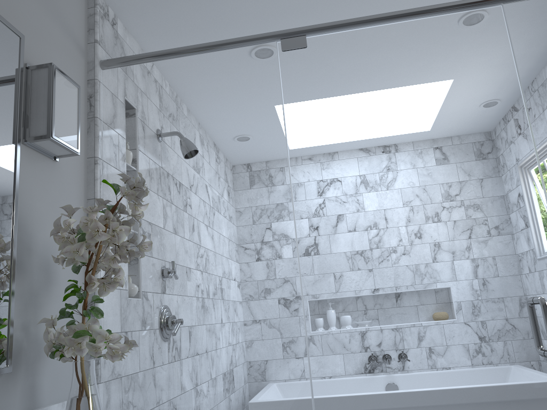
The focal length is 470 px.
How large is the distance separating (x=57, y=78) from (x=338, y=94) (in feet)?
16.6

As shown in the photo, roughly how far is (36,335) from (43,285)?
0.15 m

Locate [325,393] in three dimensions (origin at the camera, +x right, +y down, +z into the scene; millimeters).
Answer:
(560, 2046, 5146)

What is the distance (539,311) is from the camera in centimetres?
505

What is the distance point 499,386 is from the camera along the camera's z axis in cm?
418

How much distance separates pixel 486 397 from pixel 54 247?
13.1 feet

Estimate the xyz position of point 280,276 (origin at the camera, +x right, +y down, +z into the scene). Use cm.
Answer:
(9, 92, 609)

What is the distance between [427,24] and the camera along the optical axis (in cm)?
573

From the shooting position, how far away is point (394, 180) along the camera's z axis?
252 inches

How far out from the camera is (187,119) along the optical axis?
6437 millimetres

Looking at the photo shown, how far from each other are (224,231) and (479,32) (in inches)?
156

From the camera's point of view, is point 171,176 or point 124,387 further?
point 171,176

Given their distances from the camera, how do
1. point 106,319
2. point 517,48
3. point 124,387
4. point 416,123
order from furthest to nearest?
1. point 416,123
2. point 517,48
3. point 106,319
4. point 124,387

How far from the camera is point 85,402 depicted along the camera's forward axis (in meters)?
1.25

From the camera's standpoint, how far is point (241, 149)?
6.88 meters

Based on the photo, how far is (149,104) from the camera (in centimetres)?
606

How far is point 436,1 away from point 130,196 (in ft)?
5.81

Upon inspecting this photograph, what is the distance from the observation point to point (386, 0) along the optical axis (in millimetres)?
2181

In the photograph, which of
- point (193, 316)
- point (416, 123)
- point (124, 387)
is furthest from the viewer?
point (416, 123)

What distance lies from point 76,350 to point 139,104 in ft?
16.9

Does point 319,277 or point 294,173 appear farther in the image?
point 294,173

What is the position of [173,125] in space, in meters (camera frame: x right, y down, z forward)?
(-1.31, -1.04, 6.18)

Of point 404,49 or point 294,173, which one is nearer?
point 404,49
